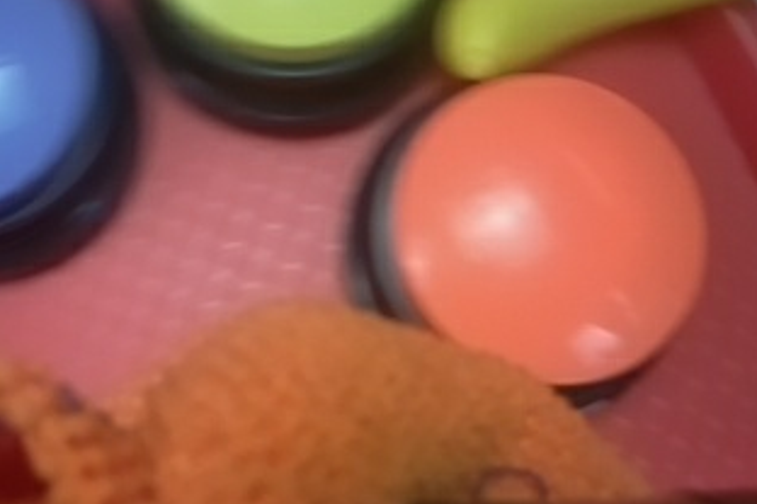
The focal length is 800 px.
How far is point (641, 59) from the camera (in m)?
0.218
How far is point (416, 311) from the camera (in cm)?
17.5
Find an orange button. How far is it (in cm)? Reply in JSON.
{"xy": [547, 204], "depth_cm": 17.5}
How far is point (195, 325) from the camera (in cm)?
20.4
